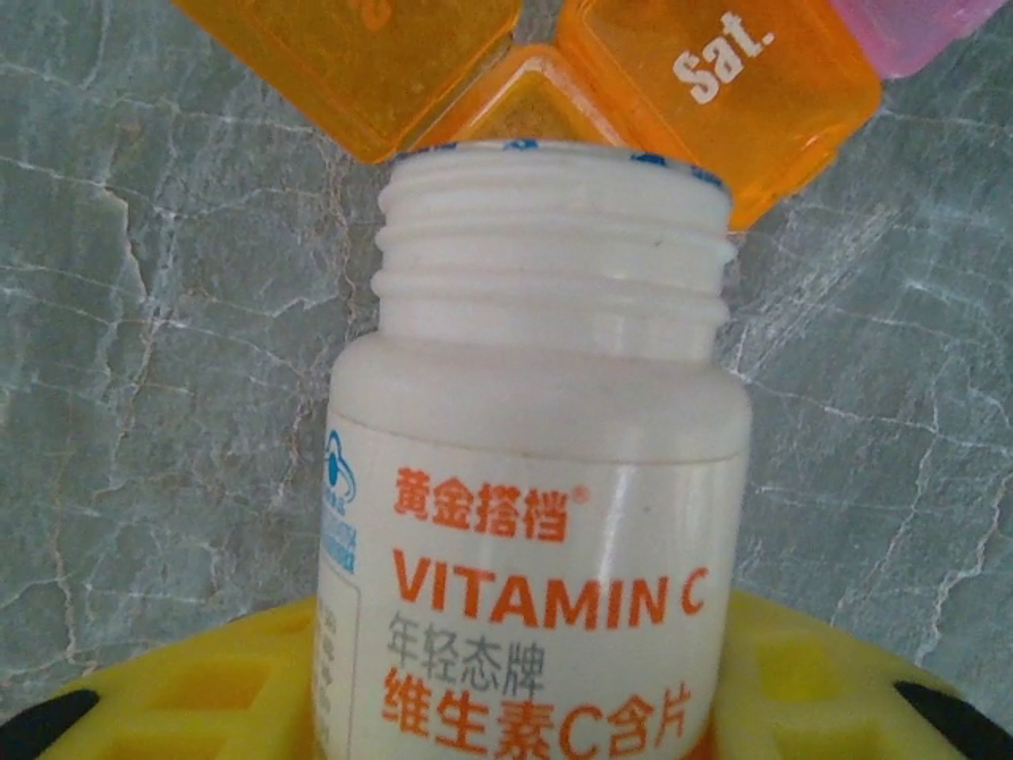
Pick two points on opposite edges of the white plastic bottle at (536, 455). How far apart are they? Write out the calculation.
Actual size ≈ 4.1 cm
Opposite edges: (328, 444), (743, 467)
Apparent size = √((743 - 328)² + (467 - 444)²) = 416 px
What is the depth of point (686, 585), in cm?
5.7
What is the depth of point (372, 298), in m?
0.110
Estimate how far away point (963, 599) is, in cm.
13.2
